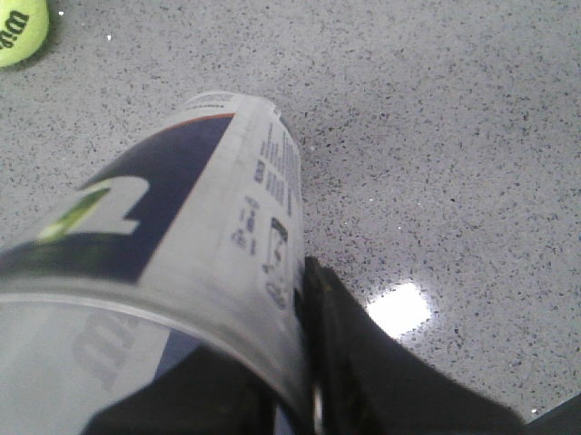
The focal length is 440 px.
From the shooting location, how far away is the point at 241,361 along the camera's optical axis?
76mm

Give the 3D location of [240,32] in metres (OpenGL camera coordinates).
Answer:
(-0.034, 0.110, -0.297)

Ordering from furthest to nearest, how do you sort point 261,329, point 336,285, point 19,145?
1. point 19,145
2. point 336,285
3. point 261,329

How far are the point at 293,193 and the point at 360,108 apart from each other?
0.163 m

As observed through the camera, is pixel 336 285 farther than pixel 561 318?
No

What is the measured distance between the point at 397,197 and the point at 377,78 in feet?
0.260

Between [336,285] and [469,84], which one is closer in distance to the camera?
[336,285]

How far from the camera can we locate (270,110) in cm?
17.4

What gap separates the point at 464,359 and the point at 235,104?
0.203m

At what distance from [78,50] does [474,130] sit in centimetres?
26.3

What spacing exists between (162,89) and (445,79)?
18.3 cm

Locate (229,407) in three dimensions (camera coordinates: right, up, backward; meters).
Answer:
(-0.008, -0.028, -0.060)

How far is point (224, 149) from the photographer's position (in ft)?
0.411

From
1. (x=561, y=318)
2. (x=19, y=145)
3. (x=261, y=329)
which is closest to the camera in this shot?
(x=261, y=329)

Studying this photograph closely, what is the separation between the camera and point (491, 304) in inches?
10.48

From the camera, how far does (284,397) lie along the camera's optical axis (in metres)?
0.079

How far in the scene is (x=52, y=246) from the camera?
0.267 ft

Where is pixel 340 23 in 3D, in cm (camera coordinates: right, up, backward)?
(3.3, 11.6, -29.7)

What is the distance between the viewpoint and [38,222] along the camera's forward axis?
9.3cm

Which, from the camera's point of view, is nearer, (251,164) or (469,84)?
(251,164)

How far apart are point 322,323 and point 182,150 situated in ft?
0.191

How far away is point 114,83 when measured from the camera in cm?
29.2

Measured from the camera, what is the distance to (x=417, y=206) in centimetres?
27.7
